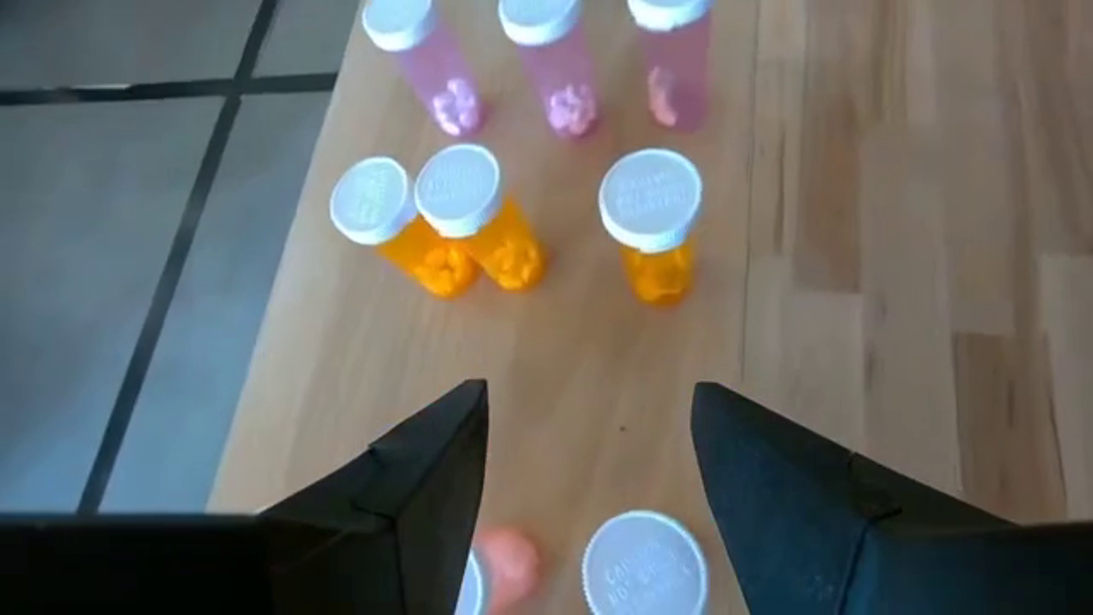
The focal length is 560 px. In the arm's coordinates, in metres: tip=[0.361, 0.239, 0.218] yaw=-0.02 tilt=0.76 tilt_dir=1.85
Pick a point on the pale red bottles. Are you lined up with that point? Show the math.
Pale red bottles: at (644, 561)
Where the gripper would land if it went straight down: (647, 454)
Error right in the image: about 0.005 m
Error up in the image: about -0.029 m
Image right, in the arm's axes = (cos(yaw), sin(yaw)) = (cos(-0.02), sin(-0.02)) = (1.000, -0.020)
Image up, in the arm's axes = (-sin(yaw), cos(yaw)) = (0.020, 1.000)
Move = error right * image right + error up * image up = 0.005 * (1.000, -0.020) + (-0.029) * (0.020, 1.000) = (0.004, -0.029) m
Goal = tip + move = (0.361, 0.239) + (0.004, -0.029) = (0.365, 0.210) m
Distance to move = sqrt(0.004^2 + (-0.029)^2) = 0.029 m
Lined up (within 0.02 m)? 0.029 >= 0.02, so no
